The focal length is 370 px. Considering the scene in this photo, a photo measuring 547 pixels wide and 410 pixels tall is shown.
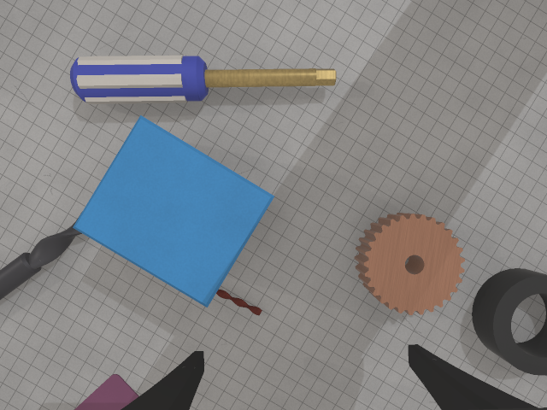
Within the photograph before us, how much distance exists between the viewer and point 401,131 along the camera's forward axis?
0.20 meters

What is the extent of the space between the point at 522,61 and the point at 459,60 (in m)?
0.04

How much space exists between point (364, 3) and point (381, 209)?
0.11 metres

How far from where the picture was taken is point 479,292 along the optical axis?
7.88 inches

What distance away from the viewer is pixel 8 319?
7.78 inches

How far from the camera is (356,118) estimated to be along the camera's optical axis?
0.653 ft

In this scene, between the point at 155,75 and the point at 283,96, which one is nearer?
the point at 155,75

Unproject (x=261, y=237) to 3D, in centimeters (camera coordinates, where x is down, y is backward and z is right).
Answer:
(1.8, -19.9, -0.7)

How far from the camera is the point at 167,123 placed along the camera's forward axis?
0.648 ft

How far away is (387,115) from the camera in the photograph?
19.9 cm

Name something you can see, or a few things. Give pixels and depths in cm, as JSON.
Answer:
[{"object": "block", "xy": [173, 211], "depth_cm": 13.9}, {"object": "screwdriver", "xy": [174, 79], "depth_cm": 17.5}, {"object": "gear", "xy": [423, 267], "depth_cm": 18.1}]

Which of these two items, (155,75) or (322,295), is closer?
(155,75)

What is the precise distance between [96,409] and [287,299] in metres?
0.12

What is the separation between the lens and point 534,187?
0.660 ft

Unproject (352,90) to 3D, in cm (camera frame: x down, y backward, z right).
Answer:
(-6.2, -19.9, 4.3)

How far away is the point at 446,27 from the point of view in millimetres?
199

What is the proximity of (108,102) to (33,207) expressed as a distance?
0.234 ft
